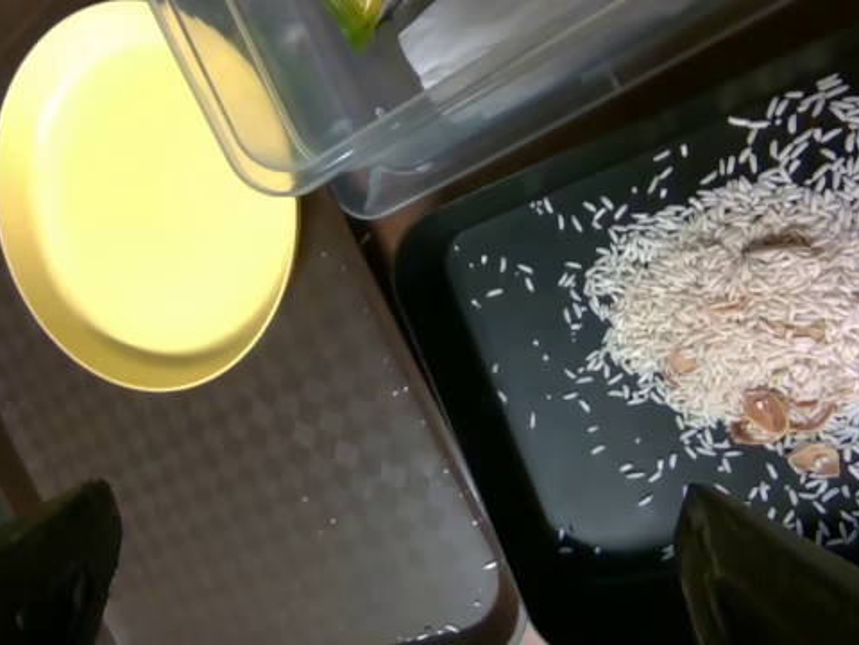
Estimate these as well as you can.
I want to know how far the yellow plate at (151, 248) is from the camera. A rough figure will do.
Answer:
around 30 cm
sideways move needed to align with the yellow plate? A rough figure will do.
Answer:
13 cm left
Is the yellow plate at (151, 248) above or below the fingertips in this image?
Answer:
above
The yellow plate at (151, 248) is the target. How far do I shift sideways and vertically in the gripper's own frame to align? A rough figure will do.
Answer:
13 cm left, 2 cm down
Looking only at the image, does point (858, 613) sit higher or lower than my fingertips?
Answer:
lower
